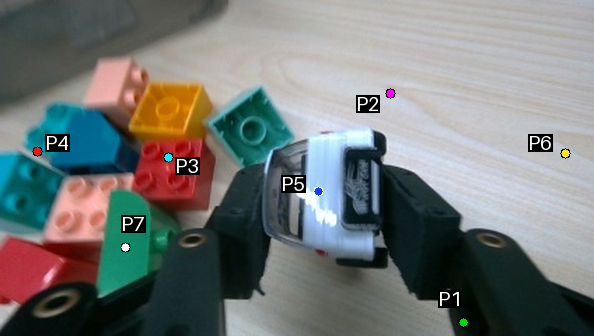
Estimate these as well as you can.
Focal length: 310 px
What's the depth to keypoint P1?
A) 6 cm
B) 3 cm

A

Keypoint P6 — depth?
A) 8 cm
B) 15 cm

B

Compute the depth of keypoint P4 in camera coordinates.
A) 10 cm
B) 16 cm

B

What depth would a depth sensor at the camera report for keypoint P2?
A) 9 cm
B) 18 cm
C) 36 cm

B

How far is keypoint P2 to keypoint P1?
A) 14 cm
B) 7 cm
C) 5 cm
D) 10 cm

A

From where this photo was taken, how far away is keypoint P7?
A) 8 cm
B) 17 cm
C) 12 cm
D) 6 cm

C

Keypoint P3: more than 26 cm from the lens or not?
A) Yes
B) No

B

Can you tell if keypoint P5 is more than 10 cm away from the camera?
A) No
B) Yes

A

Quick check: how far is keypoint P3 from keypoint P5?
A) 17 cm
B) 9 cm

B

